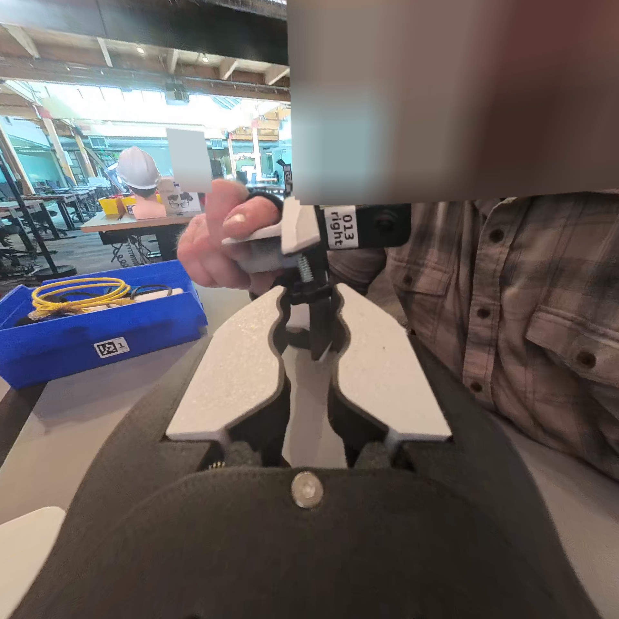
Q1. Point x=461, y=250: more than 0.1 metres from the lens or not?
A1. Yes

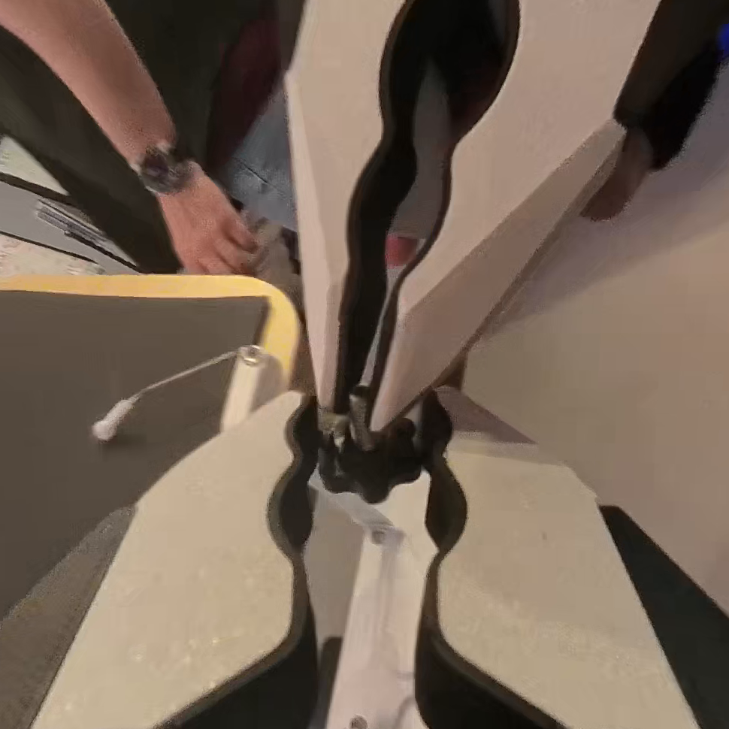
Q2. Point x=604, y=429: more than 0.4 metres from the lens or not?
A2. No

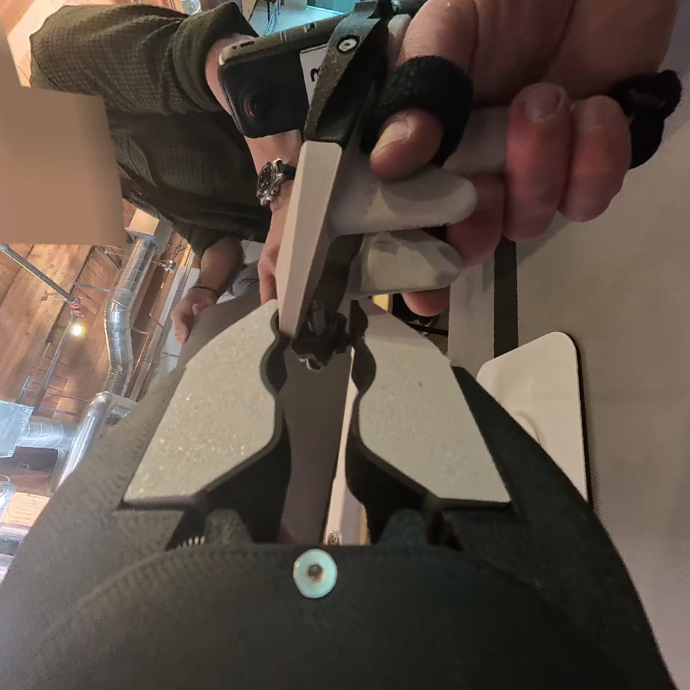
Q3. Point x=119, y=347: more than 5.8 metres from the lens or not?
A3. No

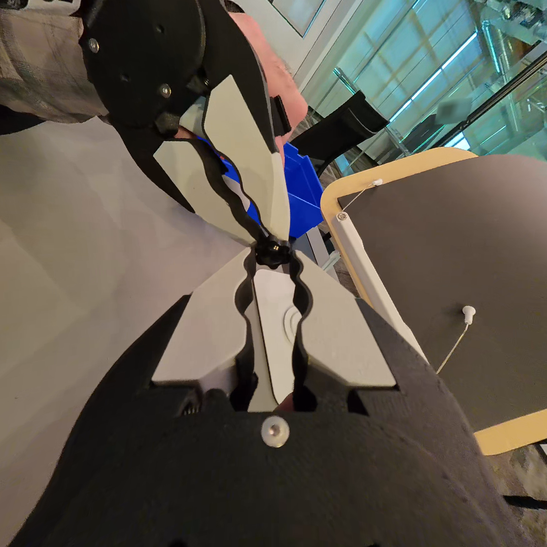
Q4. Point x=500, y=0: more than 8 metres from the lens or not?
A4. No

